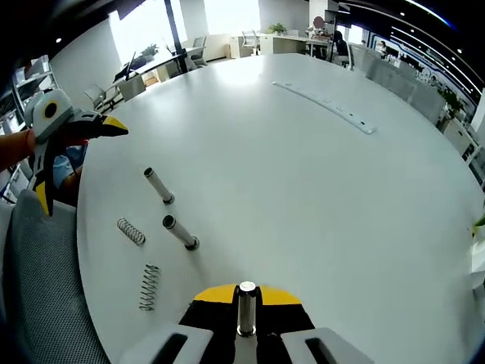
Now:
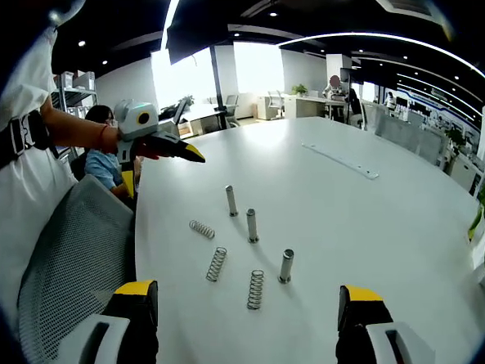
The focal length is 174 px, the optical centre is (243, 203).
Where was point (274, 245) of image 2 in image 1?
[220, 254]
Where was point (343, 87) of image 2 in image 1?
[327, 28]
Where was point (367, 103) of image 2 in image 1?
[354, 45]
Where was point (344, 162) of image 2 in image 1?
[330, 107]
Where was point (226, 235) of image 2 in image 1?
[159, 240]
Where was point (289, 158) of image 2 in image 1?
[255, 101]
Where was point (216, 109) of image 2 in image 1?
[174, 53]
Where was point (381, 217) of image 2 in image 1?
[382, 196]
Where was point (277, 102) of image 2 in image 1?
[252, 41]
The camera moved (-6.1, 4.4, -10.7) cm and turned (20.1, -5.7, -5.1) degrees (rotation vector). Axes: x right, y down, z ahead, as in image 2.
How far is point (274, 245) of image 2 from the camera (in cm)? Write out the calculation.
Same point in image 1: (220, 254)
Lens distortion: small
Corrected for the turn = (220, 254) rotated by (-20.1, 5.7, 5.1) degrees = (227, 328)
Shift in y = 328 - 245 = 83 px
Pixels from centre = 328 - 203 = 125 px
Depth = (focal length * move down - pixels from centre * move ahead) / shift = (174 * 4.4 - 125 * (-10.7)) / 83 = (765.6 - (-1337.5)) / 83 = 2103.1 / 83 = 25.3 cm
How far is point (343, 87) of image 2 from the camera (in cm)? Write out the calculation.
Same point in image 1: (327, 28)
Lens distortion: too large to triangulate
Depth ~ 292.9 cm
